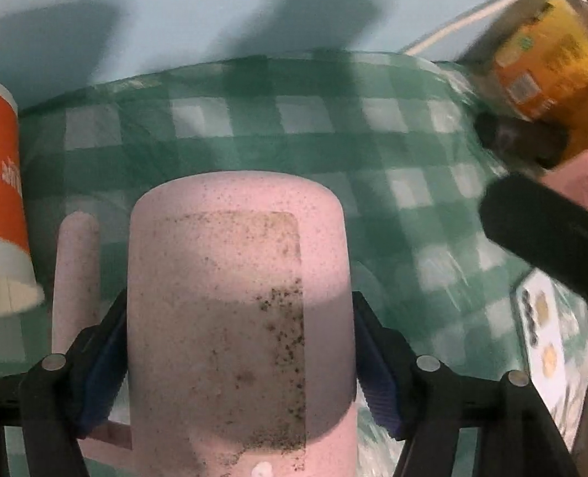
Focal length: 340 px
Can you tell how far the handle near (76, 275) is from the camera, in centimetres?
Approximately 10.6 cm
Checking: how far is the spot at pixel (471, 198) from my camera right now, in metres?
Approximately 0.251 m
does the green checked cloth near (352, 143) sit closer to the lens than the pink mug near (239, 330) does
Nope
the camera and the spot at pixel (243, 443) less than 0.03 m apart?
Nope
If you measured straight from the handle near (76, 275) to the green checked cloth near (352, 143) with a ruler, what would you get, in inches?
Approximately 7.3 in
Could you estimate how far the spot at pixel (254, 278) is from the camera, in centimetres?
Approximately 7.6 cm
